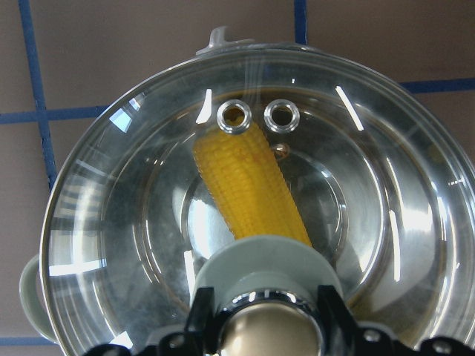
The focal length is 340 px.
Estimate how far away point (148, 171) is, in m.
0.23
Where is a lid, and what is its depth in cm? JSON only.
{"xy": [378, 179], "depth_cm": 24.4}
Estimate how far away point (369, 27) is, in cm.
28.2
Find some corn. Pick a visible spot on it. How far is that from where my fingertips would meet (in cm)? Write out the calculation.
Where the fingertips would meet: at (265, 304), depth ≈ 16.0 cm
Corn: at (241, 174), depth ≈ 21.7 cm
Forward = object depth - fingertip depth = 21.7 - 16.0 = 5.7 cm
Right of the fingertips ≈ -1.1 cm
Down from the fingertips ≈ -6.1 cm
Total distance = sqrt(forward^2 + right^2 + down^2) = sqrt(5.7^2 + (-1.1)^2 + (-6.1)^2) = 8.4 cm
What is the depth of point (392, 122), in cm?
18.3
